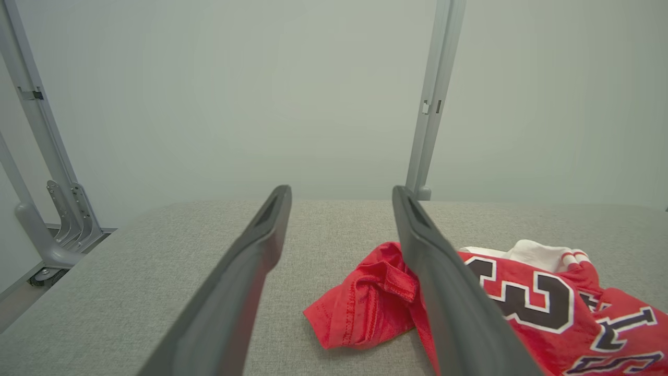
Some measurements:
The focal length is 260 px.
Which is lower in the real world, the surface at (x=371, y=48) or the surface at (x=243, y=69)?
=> The surface at (x=243, y=69).
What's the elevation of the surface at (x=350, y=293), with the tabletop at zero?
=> 49 mm.
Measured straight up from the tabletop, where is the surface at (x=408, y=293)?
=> 48 mm.
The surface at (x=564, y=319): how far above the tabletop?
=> 49 mm.
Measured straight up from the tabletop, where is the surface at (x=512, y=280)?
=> 59 mm.
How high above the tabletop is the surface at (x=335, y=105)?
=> 104 mm.
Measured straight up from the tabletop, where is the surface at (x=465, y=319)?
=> 164 mm.
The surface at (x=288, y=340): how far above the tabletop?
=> 0 mm.
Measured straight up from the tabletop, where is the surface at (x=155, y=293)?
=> 0 mm.
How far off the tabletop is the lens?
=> 218 mm.
